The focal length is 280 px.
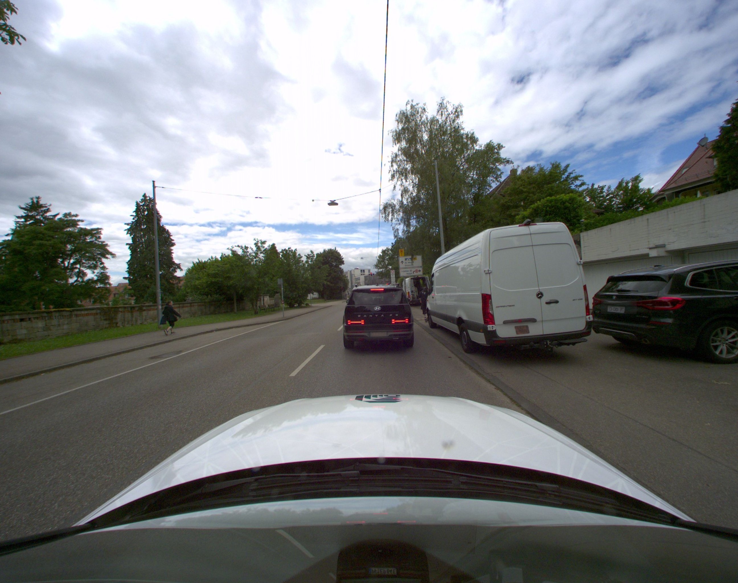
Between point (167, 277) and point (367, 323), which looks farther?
point (167, 277)

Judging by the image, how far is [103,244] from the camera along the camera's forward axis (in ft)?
134

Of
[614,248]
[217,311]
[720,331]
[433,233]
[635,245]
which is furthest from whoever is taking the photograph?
[217,311]

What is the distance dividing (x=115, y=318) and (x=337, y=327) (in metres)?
14.4

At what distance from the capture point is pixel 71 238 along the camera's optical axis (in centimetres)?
3953

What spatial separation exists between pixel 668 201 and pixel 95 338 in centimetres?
2698

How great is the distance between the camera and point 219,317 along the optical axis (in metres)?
22.3

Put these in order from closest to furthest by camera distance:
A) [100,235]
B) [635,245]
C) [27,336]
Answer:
1. [635,245]
2. [27,336]
3. [100,235]

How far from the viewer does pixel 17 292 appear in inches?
1393

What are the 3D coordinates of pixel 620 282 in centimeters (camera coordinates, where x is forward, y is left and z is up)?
(583, -521, 15)

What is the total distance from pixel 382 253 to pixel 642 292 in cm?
6017

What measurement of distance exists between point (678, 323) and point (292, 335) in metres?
10.1

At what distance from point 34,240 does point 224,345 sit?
45.7m

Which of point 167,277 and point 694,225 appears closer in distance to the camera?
point 694,225

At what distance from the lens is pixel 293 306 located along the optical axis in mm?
34545

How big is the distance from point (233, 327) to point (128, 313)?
7.31m

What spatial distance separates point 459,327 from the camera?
668cm

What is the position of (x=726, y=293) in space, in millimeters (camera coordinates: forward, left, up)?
(4542, -5801, -61)

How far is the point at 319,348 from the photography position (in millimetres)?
7438

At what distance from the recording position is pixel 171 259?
46649 millimetres

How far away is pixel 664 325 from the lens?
15.1 ft

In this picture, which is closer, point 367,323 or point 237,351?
point 367,323

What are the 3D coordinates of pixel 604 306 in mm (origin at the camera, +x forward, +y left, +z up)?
(5721, -4780, -335)
